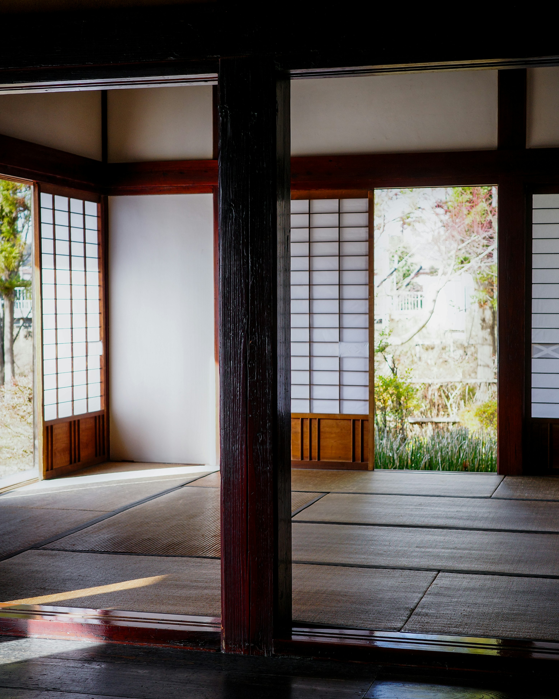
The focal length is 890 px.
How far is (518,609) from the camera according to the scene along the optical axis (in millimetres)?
3369

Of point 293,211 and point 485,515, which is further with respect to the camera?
point 293,211

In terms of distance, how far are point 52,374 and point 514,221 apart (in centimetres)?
351

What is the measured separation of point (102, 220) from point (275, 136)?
4461mm

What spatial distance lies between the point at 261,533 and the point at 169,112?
15.8 ft

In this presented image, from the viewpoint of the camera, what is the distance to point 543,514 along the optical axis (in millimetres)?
5122

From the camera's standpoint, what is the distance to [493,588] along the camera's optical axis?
3.66m

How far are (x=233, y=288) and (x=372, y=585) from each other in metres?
1.53

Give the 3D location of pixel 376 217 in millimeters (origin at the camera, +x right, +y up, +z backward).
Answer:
(1094, 1484, -10051)

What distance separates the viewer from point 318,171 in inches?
266

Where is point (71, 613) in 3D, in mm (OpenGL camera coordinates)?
(-754, -956, -3247)

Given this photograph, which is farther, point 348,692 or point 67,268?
point 67,268

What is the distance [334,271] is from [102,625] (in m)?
4.19

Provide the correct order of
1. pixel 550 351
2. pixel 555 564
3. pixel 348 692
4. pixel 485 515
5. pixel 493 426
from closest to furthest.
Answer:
pixel 348 692
pixel 555 564
pixel 485 515
pixel 550 351
pixel 493 426

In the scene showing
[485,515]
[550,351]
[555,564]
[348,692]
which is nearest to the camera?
[348,692]

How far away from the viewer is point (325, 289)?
691 cm

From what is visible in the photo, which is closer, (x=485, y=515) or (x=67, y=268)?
(x=485, y=515)

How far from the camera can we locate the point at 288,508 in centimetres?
303

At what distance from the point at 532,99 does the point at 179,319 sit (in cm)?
307

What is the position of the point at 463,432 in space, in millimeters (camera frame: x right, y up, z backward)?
(1748, -783, -8430)

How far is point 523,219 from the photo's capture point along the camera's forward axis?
6374 millimetres

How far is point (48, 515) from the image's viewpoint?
17.2ft

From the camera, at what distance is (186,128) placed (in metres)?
6.96
